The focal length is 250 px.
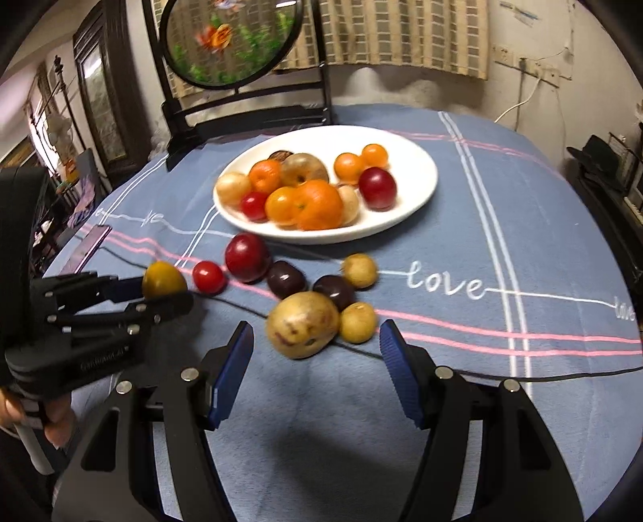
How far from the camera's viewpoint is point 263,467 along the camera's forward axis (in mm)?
107

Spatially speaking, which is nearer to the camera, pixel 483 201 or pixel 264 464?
pixel 264 464

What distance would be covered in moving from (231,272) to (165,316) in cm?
7.0

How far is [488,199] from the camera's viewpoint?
0.226m

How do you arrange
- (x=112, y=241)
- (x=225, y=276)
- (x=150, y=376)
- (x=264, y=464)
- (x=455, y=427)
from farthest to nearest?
(x=112, y=241), (x=225, y=276), (x=150, y=376), (x=264, y=464), (x=455, y=427)

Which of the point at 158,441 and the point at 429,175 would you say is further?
the point at 429,175

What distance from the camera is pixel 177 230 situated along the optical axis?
10.74 inches

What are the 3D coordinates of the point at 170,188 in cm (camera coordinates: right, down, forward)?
(-25.2, -12.6, 35.6)

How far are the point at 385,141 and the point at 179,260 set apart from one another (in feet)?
0.991

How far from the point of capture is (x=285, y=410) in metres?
0.133

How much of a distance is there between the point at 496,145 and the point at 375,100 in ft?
2.399

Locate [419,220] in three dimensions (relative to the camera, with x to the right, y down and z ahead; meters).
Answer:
(0.098, -0.041, 0.224)

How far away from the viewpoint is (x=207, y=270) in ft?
0.626

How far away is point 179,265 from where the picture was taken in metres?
0.229

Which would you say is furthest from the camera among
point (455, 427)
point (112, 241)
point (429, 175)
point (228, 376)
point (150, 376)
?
point (112, 241)

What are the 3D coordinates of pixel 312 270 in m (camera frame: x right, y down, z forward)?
(-0.005, 0.007, 0.207)

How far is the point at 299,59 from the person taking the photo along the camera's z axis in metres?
0.664

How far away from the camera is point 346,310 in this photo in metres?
0.157

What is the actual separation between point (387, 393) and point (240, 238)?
157 millimetres

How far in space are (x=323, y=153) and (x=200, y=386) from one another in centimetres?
33.3

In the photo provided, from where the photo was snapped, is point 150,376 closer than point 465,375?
No

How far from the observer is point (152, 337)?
0.582ft

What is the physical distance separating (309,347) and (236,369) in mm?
59
